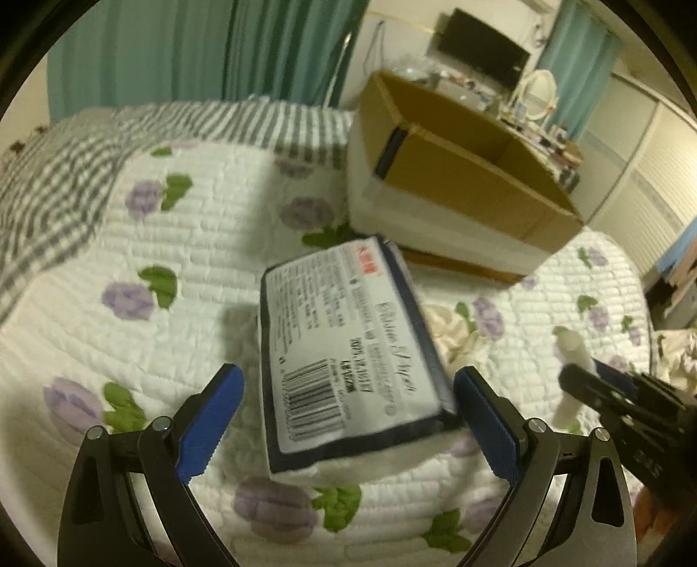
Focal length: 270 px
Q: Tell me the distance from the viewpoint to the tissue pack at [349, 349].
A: It's roughly 103 millimetres from the lens.
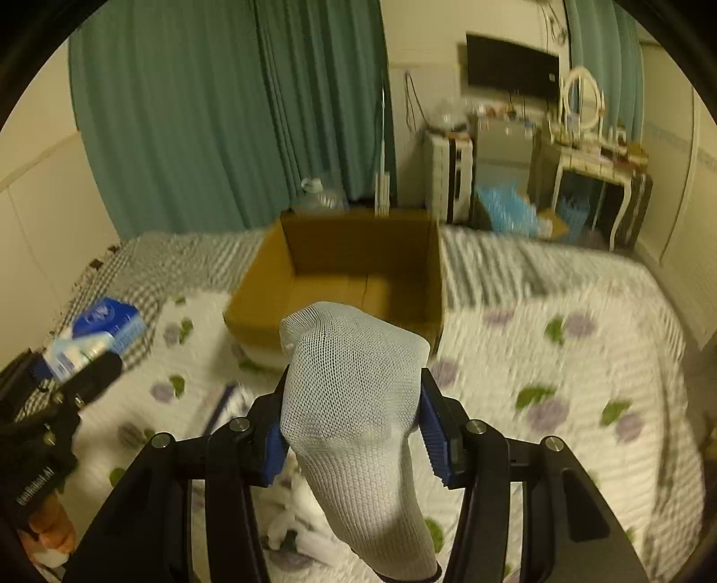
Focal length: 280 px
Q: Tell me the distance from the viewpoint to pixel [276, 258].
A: It's roughly 364 millimetres from the lens.
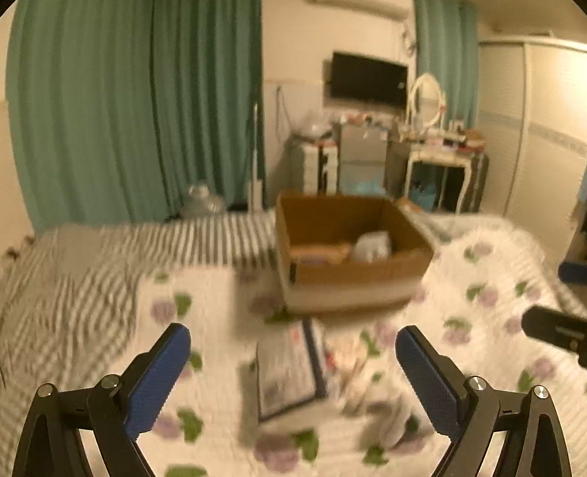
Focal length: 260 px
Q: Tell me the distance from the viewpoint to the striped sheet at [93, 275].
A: It's roughly 346 millimetres from the lens.
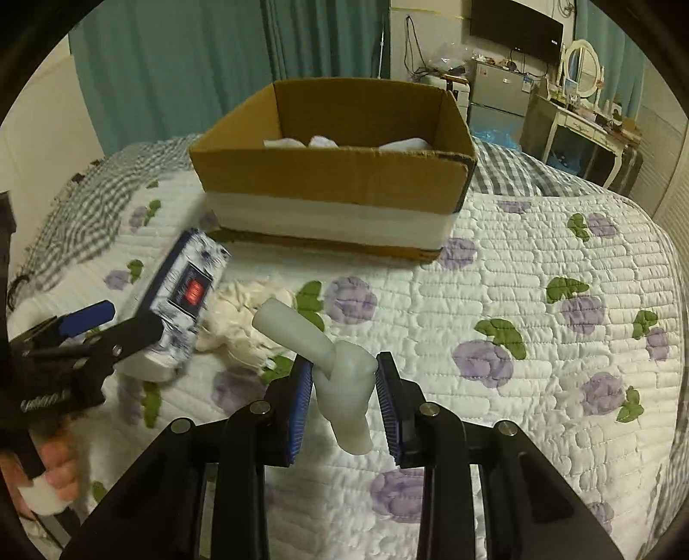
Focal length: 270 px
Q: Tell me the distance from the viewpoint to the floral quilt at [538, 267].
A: It's roughly 203 millimetres from the lens.
